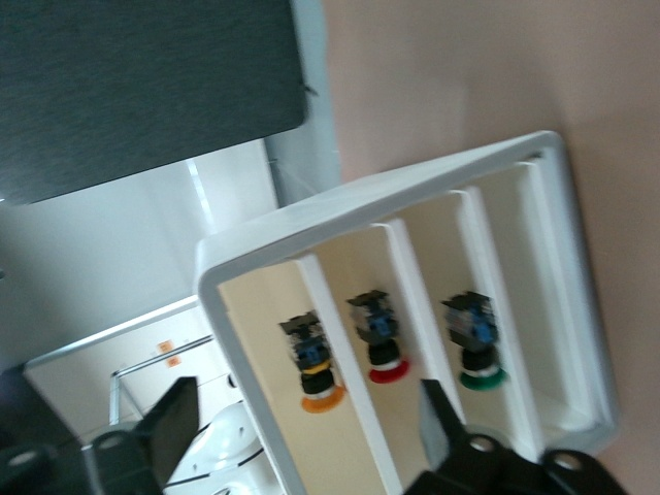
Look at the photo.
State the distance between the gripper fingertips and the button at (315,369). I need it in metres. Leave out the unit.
0.161
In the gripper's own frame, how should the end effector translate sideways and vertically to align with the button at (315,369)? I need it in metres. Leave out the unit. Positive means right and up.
[-0.005, -0.046]
